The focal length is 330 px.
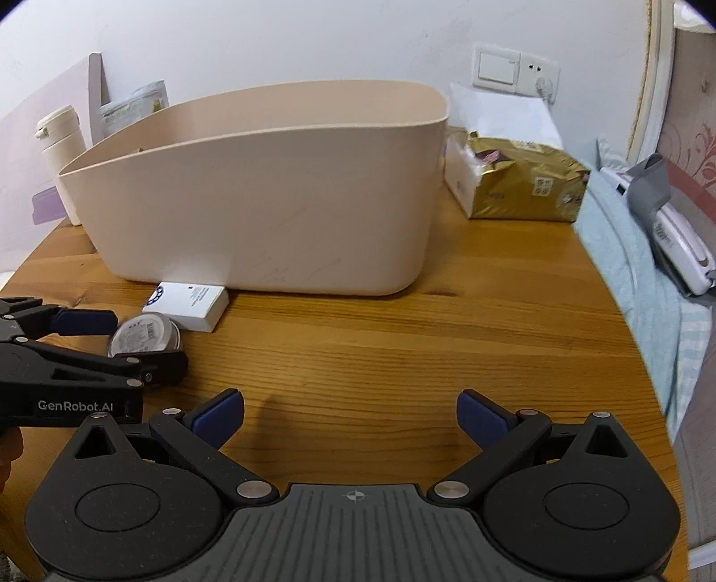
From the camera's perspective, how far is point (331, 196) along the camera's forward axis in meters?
0.156

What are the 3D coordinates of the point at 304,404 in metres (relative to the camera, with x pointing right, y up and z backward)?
(-0.027, -0.047, -0.171)

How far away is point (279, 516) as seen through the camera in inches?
1.94

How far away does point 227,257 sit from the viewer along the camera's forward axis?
0.195 meters

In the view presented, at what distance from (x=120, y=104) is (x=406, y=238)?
19.65 inches

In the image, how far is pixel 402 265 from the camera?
0.642 feet

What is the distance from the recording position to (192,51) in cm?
44.2

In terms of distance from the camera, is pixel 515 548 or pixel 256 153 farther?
pixel 256 153

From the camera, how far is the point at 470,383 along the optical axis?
6.91 inches

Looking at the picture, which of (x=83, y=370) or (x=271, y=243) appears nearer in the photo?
(x=83, y=370)

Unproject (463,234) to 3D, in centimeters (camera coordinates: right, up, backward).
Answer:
(9.5, 7.1, -27.7)

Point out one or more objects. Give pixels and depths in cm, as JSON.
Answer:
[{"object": "tin", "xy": [146, 333], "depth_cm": 18.0}, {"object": "white box", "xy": [186, 304], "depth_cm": 20.6}]

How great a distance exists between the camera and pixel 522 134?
11.16 inches

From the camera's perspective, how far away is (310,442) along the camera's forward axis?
0.512 ft

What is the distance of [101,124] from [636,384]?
0.683 meters

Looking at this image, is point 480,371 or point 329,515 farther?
point 480,371

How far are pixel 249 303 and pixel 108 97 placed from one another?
750 millimetres

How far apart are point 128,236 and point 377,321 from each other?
18.4cm
